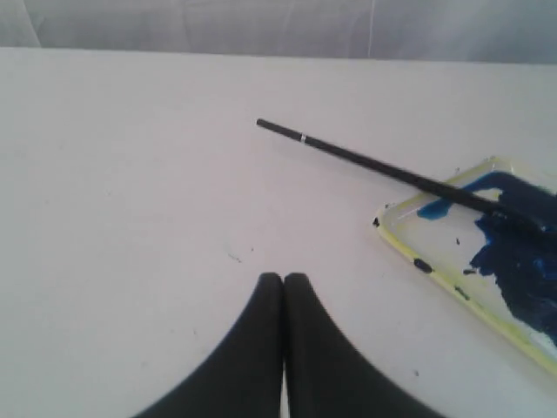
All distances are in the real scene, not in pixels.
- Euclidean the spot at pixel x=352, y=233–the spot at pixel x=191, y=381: 11.7 in
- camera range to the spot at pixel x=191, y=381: 2.7 in
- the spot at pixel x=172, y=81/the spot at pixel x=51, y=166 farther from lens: the spot at pixel x=172, y=81
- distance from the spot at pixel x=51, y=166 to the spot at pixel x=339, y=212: 11.3 in
